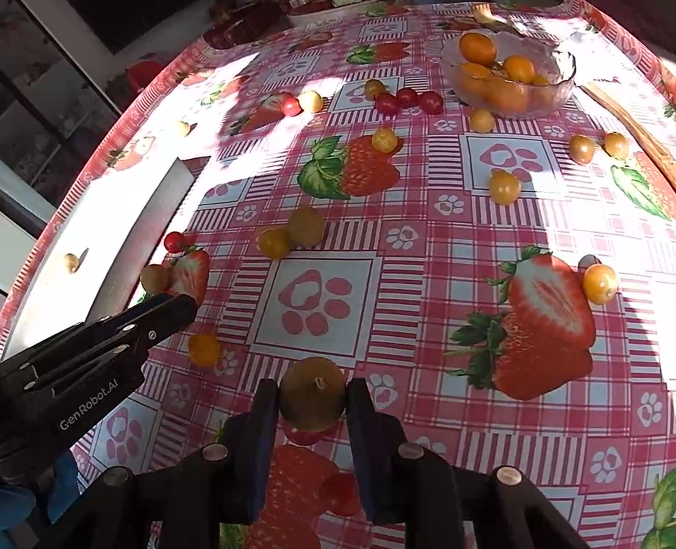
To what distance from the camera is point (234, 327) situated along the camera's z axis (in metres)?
0.20

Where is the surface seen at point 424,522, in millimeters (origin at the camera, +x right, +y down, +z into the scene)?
(19, 48, 51)

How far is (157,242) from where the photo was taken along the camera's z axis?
28.1cm

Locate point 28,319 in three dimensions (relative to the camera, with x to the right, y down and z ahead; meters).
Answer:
(-0.399, 0.047, 0.285)

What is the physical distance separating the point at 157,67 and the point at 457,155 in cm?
248.1

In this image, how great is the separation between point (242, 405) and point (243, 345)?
0.125ft

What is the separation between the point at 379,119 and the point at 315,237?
0.482 feet

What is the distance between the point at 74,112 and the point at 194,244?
6.849 ft

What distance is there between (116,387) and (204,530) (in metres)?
0.08

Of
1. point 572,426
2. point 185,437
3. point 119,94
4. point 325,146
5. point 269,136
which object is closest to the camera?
point 572,426

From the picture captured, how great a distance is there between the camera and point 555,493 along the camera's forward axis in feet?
0.34

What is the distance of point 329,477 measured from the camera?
0.458 ft

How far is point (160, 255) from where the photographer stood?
0.890 feet

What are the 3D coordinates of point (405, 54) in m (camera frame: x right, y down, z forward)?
(0.090, -0.279, 0.346)

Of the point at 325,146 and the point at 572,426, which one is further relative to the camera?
the point at 325,146

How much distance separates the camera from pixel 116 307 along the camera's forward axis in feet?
0.79

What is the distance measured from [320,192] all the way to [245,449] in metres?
0.20

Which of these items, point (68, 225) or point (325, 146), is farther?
point (68, 225)

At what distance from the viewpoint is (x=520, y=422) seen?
5.02 inches

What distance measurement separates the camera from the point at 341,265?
205mm

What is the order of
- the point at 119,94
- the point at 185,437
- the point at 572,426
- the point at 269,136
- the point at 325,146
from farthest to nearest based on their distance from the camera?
the point at 119,94
the point at 269,136
the point at 325,146
the point at 185,437
the point at 572,426

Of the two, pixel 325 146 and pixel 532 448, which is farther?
pixel 325 146

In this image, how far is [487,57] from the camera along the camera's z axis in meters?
0.23
